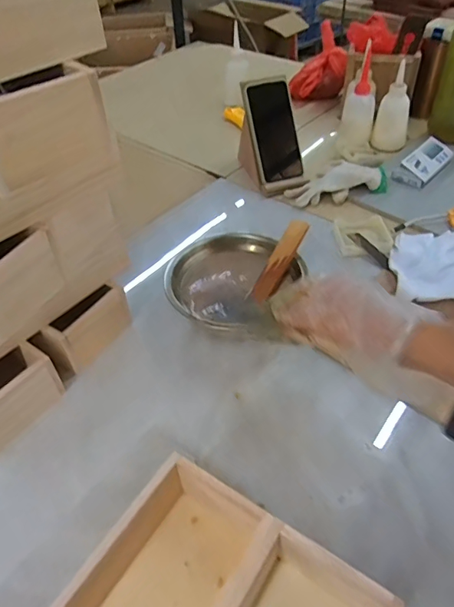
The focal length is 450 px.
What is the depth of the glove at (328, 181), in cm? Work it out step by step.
Edge pixels: (286, 198), (382, 168)
Physical size across the line of sight: about 17.3 cm
Size in the image = sqrt((382 - 286)^2 + (198 - 168)^2) = 101 px
Depth = focal length * physical size / size in the image = 450 * 17.3 / 101 = 77.1 cm
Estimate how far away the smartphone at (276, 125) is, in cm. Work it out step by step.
Edge pixels: (263, 81), (282, 180)
Physical size across the line of sight: about 17.3 cm
Size in the image = sqrt((282 - 263)^2 + (180 - 81)^2) = 101 px
Depth = focal length * physical size / size in the image = 450 * 17.3 / 101 = 77.1 cm
